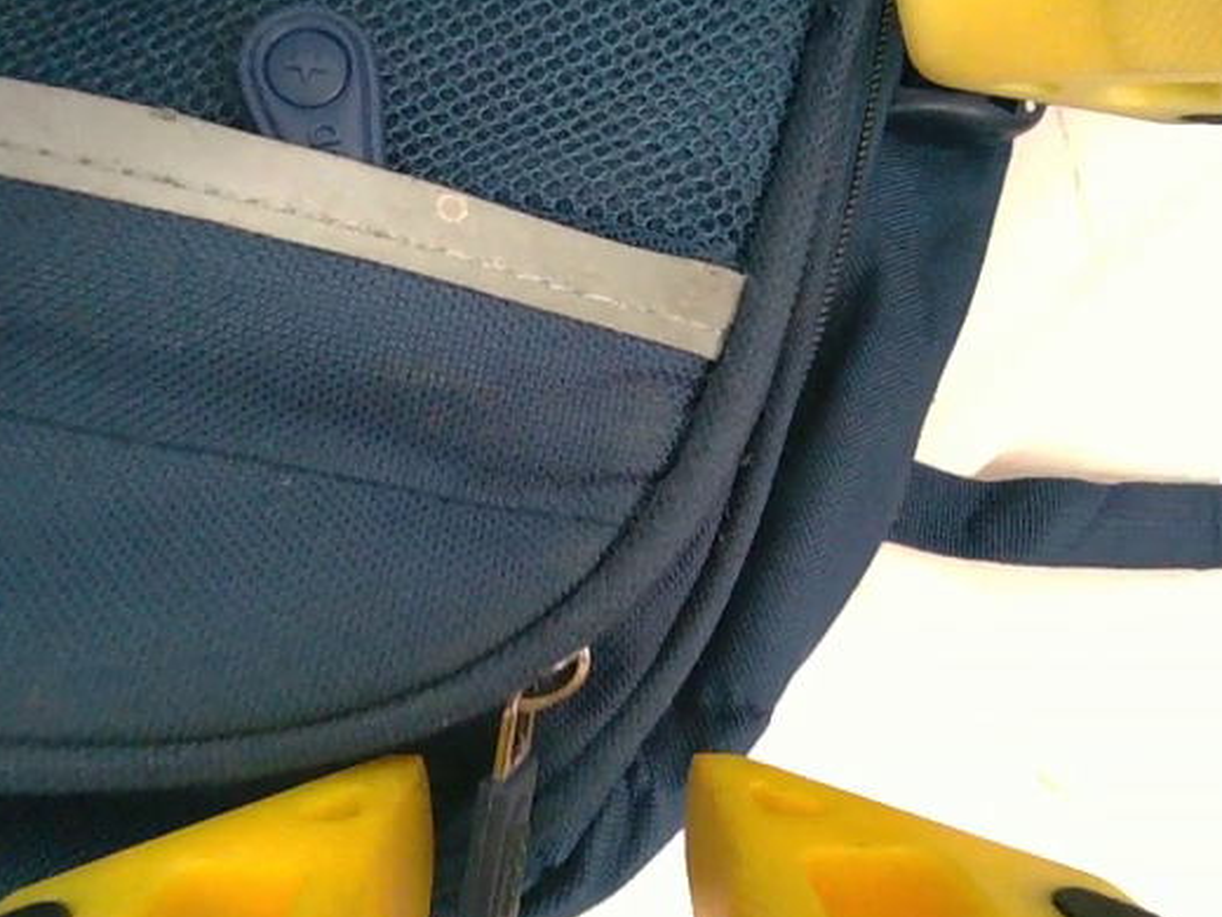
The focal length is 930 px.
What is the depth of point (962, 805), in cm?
23.1
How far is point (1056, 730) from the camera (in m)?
0.241
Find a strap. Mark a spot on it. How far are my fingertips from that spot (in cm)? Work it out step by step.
Where the fingertips would meet: pixel (561, 800), depth: about 9.3 cm
Strap: pixel (1051, 523), depth: about 24.2 cm
Forward = object depth - fingertip depth = 24.2 - 9.3 = 14.9 cm
Right of the fingertips: about 13.2 cm
Down from the fingertips: about -1.8 cm
Distance = sqrt(forward^2 + right^2 + down^2) = sqrt(14.9^2 + 13.2^2 + (-1.8)^2) = 20.0 cm
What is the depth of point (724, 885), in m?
0.075
